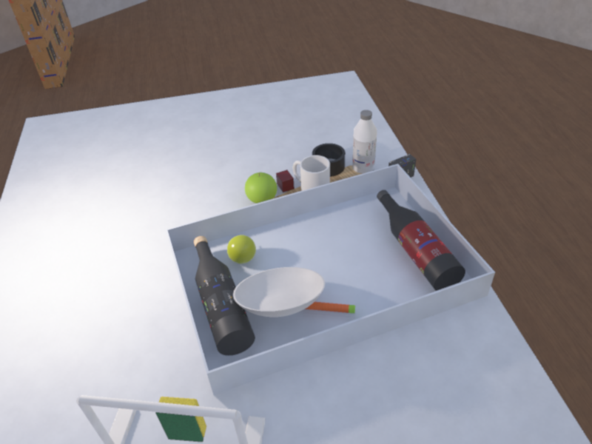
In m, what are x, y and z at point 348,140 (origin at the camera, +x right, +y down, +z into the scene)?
(0.157, -0.240, 1.554)

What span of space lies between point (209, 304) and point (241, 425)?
316 mm

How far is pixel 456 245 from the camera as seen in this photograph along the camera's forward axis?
1.169 meters

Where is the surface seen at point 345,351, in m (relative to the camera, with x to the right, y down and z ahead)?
(0.098, 0.255, 1.028)

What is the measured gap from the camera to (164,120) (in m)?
1.687

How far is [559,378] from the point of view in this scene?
64.03 inches

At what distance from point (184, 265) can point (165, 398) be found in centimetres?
45.2

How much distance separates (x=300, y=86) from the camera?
180.4 centimetres

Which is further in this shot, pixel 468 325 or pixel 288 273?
pixel 288 273

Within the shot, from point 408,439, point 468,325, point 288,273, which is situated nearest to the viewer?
point 408,439

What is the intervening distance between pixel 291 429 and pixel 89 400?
0.344 metres

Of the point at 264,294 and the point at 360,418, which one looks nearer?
the point at 360,418

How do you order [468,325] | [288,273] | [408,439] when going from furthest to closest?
[288,273], [468,325], [408,439]

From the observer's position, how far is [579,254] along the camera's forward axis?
199.5cm

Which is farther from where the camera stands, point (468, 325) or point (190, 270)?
point (190, 270)

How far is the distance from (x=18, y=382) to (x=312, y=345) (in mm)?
573

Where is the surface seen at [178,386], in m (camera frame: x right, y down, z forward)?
(-0.221, 0.311, 0.990)

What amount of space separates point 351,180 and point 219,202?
34.9 centimetres

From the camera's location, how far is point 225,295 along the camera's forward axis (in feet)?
3.429

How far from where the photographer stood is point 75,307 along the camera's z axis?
1.141m

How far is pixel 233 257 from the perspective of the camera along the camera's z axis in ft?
3.853

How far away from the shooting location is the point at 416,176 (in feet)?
4.650

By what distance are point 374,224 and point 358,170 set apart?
21.2cm
